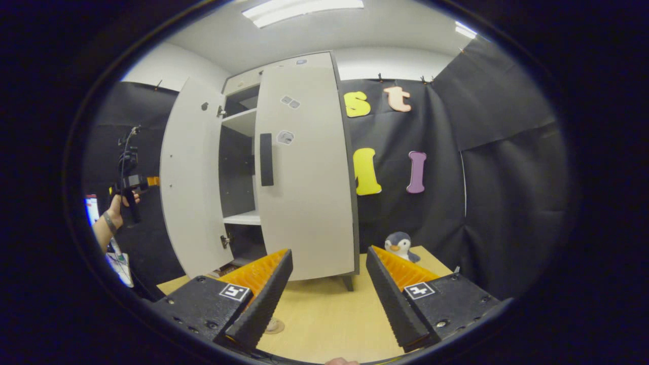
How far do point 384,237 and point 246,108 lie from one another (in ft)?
3.87

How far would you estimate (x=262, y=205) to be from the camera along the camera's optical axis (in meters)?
0.42

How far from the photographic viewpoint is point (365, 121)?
94.6 cm

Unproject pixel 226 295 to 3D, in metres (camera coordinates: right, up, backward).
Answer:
(-0.053, -0.066, -0.056)

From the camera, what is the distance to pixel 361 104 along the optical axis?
3.170 ft

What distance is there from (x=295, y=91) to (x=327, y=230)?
0.49 metres

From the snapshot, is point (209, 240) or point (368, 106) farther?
point (368, 106)

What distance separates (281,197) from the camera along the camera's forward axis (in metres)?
0.42

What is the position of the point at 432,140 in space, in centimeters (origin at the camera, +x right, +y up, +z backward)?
(69.2, 33.9, -85.3)

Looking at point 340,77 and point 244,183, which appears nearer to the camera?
point 244,183

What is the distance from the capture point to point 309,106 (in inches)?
17.21

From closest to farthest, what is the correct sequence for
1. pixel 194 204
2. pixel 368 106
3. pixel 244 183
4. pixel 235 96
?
pixel 194 204
pixel 235 96
pixel 244 183
pixel 368 106

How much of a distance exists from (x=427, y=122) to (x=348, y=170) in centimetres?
86.2

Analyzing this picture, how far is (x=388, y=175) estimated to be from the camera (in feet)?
3.00

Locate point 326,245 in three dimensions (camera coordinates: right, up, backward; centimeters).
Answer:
(0.4, -19.0, -43.3)

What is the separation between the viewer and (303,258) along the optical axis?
426 millimetres

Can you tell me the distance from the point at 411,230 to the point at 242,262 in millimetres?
978

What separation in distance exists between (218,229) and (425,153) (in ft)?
3.85

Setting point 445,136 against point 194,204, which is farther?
point 445,136

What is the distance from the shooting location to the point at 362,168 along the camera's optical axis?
3.057 feet

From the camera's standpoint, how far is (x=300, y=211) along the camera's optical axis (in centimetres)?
42.9

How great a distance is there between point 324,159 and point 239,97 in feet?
1.81

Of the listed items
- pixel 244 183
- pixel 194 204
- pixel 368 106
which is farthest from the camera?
pixel 368 106
